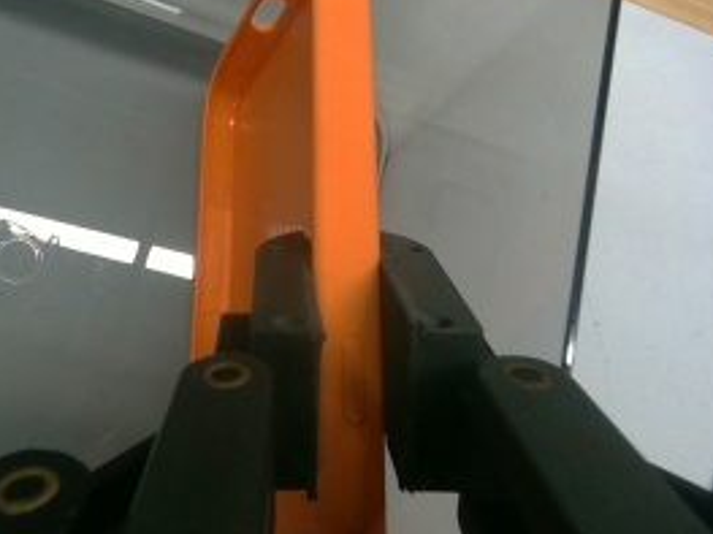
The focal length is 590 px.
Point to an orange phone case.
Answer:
(296,158)

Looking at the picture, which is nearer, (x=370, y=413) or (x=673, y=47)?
(x=370, y=413)

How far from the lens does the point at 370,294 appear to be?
0.092 m

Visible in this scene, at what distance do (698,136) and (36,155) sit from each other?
228 mm

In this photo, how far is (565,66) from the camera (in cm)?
10.3

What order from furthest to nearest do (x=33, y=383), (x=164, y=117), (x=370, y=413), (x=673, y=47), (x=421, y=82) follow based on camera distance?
(x=673, y=47), (x=421, y=82), (x=164, y=117), (x=33, y=383), (x=370, y=413)

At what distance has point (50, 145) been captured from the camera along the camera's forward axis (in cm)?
15.5

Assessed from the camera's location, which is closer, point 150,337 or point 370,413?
point 370,413

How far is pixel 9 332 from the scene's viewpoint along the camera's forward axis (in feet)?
0.469

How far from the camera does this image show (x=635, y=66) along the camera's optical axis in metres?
0.229

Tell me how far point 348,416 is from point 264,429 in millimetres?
29

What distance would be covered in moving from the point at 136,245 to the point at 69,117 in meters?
0.042

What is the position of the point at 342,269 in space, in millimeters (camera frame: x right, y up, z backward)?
(-2, 0, -92)

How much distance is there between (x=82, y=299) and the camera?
0.150 m

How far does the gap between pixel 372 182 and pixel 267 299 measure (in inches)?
1.08

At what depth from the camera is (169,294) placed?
158 mm

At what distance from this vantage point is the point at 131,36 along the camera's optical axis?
168 millimetres

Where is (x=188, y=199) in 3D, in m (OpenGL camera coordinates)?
(-0.048, 0.020, -0.165)
